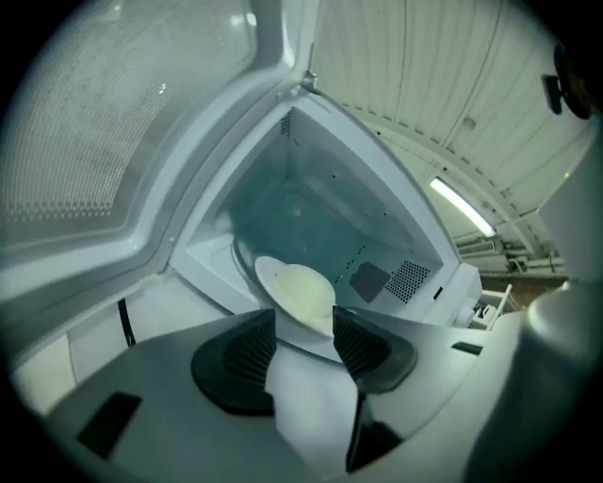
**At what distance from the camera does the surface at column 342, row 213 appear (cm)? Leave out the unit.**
36.5

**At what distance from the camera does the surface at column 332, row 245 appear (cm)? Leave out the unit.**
39.3

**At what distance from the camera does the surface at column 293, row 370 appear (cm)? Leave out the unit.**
13.5

